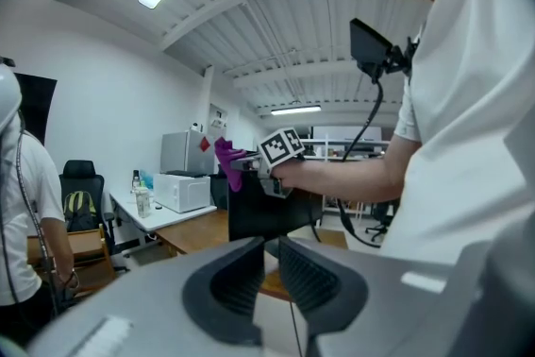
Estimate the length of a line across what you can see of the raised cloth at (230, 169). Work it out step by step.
Real size ≈ 15.0 cm
Endpoints: (230, 141), (230, 190)
Size in pixels = 190 - 141 = 49 px
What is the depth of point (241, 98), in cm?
317.9
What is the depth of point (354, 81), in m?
2.164
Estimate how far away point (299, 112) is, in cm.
375.7
